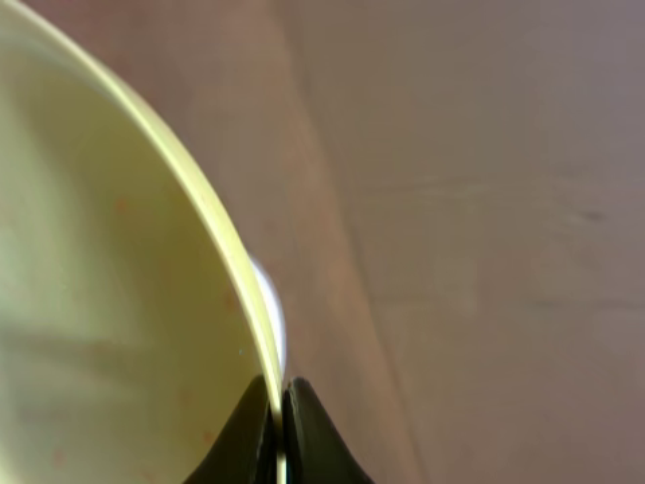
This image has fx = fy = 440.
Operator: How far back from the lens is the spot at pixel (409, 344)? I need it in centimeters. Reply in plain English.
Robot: The camera sees the spot at pixel (409, 344) at a depth of 58.5 cm.
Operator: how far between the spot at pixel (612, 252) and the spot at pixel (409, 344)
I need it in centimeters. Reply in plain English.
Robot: The Euclidean distance from the spot at pixel (612, 252) to the spot at pixel (409, 344) measures 25.6 cm.
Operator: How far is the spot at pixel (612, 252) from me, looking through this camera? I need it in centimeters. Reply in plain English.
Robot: The depth of the spot at pixel (612, 252) is 41.7 cm.
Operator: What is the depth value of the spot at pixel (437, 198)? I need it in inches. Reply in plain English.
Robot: The spot at pixel (437, 198) is at a depth of 18.4 in.
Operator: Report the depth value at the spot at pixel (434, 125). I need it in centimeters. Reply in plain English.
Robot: In this image, the depth of the spot at pixel (434, 125) is roughly 43.0 cm.
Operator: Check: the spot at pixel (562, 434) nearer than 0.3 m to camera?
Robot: No.
